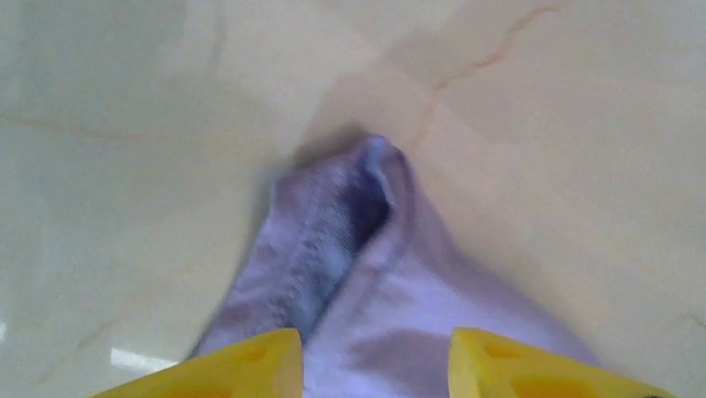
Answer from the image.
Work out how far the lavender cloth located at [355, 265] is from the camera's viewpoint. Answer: Close to 145 mm.
